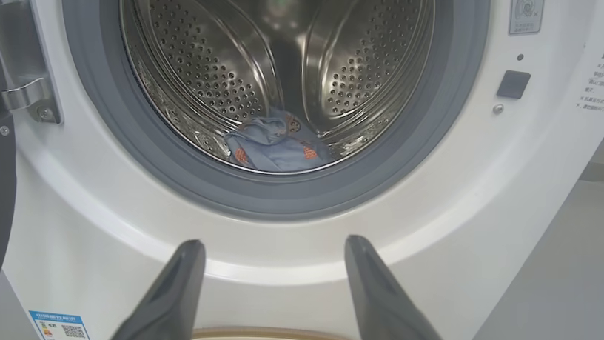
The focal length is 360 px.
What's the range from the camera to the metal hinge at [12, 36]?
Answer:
Roughly 25.3 cm
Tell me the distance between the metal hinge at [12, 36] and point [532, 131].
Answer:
Roughly 43.2 cm
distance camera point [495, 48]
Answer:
Roughly 30.2 cm
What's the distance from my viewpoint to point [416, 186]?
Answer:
Roughly 36.8 cm
